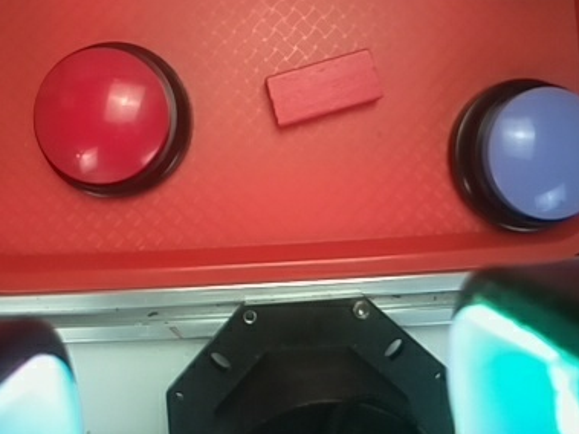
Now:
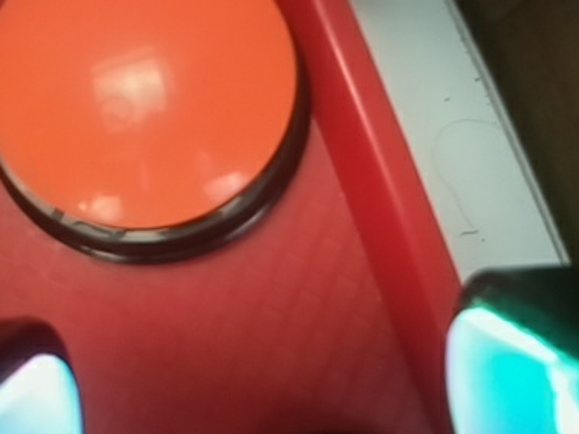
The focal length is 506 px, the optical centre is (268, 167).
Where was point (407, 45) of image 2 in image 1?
out of view
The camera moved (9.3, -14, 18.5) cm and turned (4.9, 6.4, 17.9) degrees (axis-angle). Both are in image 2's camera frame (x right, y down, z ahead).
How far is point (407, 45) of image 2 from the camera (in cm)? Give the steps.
Same point in image 1: out of view, so can't triangulate
Depth ≈ 16.7 cm
